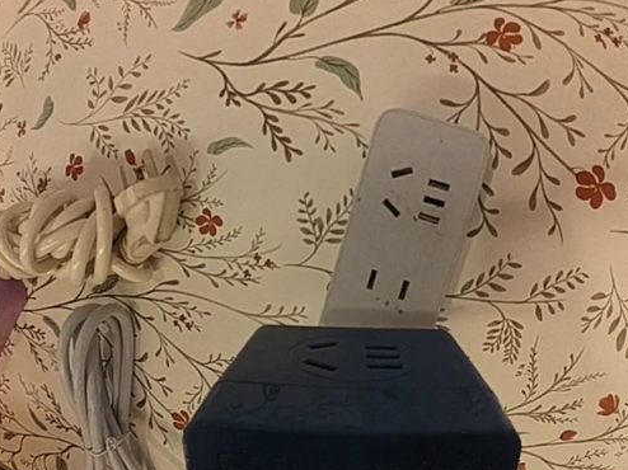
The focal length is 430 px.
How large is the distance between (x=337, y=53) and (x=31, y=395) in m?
0.336

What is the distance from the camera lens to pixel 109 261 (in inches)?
7.81

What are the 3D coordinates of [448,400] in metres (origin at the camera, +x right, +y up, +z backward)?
(0.025, -0.031, -0.074)

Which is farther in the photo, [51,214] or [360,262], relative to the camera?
[51,214]

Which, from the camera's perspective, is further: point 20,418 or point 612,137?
point 20,418

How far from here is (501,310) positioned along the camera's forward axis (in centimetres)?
17.5

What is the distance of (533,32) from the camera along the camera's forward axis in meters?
0.156

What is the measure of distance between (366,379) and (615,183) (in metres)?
0.146

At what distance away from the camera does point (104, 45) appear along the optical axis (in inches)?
8.75

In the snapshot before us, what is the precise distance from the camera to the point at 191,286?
220 mm

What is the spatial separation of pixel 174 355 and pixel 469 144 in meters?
0.187

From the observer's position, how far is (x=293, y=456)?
65mm

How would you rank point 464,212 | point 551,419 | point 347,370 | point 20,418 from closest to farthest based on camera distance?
point 347,370 → point 464,212 → point 551,419 → point 20,418

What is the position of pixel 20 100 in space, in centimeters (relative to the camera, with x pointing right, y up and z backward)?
(-20.8, 9.7, -25.1)

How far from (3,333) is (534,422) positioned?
1.187 ft

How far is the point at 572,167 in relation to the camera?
159 mm

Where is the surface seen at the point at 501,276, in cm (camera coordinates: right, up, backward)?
(8.0, -1.7, -17.3)

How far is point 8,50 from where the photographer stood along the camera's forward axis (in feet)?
0.830

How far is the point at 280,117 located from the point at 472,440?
0.164m

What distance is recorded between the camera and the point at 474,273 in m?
0.177

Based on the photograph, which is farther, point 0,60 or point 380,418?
point 0,60

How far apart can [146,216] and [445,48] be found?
0.502ft

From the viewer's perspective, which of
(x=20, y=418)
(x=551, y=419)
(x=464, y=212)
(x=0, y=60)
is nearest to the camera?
(x=464, y=212)
